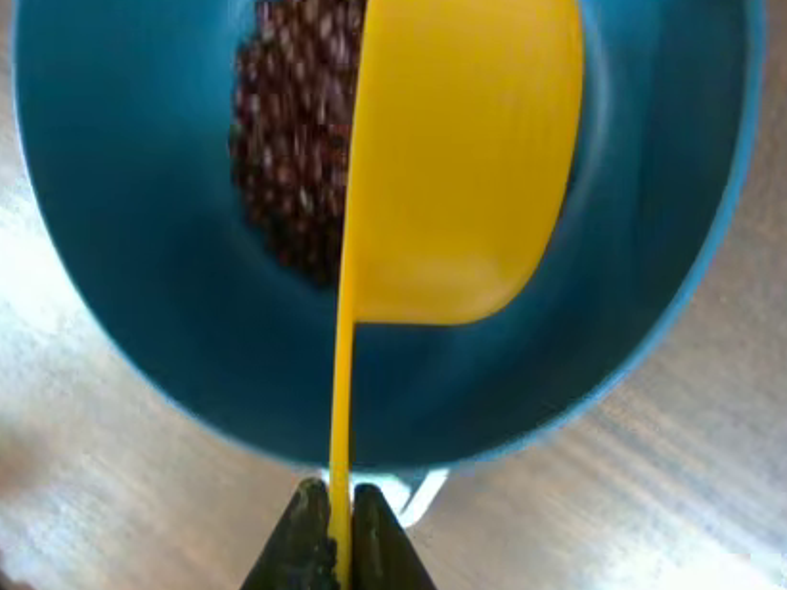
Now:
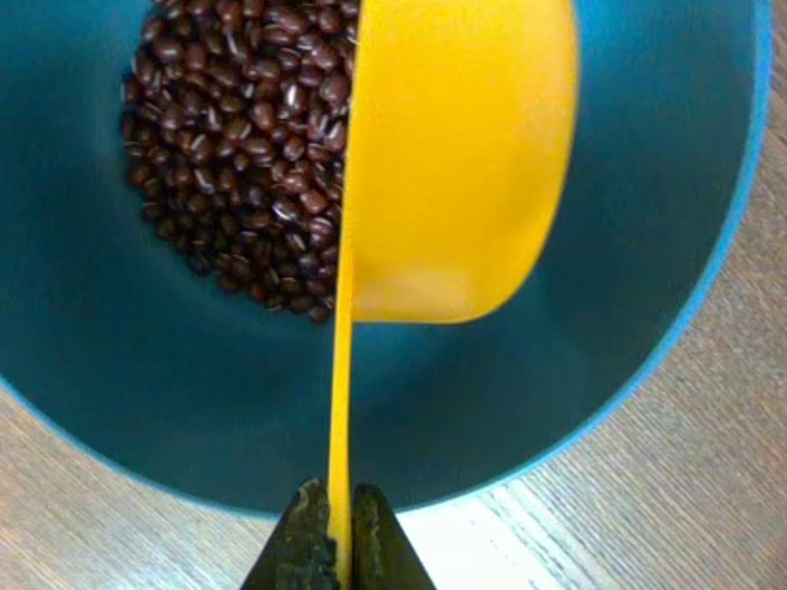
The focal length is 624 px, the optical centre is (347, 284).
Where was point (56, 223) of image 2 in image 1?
[193, 266]
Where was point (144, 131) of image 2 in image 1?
[250, 175]
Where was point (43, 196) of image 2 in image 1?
[180, 247]
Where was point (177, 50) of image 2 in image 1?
[260, 104]
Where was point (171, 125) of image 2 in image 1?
[269, 162]
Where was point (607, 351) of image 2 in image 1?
[682, 233]
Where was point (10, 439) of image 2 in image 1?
[221, 489]
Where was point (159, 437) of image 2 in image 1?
[294, 424]
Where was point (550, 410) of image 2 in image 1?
[639, 311]
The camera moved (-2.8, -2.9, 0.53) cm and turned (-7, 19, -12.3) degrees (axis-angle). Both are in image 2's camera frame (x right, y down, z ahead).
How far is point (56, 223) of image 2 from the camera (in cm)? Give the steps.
In image 1: (193, 266)
Lens distortion: small
Corrected for the turn = (193, 266) rotated by (7, -19, 12.3) degrees = (-41, 117)
Disparity in y = 117 - 223 = -106 px
Pixels from centre = 117 - 284 = -167 px
Depth = (focal length * move down - pixels from centre * move ahead) / disparity = (624 * (-2.9) - (-167) * 0.53) / (-106) = (-1809.6 - (-88.51)) / (-106) = -1721.09 / (-106) = 16.2 cm
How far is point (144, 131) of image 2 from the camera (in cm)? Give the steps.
In image 1: (250, 175)
Lens distortion: small
Corrected for the turn = (250, 175) rotated by (7, -19, 12.3) degrees = (51, 32)
Disparity in y = 32 - 131 = -99 px
Pixels from centre = 32 - 284 = -252 px
Depth = (focal length * move down - pixels from centre * move ahead) / disparity = (624 * (-2.9) - (-252) * 0.53) / (-99) = (-1809.6 - (-133.56)) / (-99) = -1676.04 / (-99) = 16.9 cm
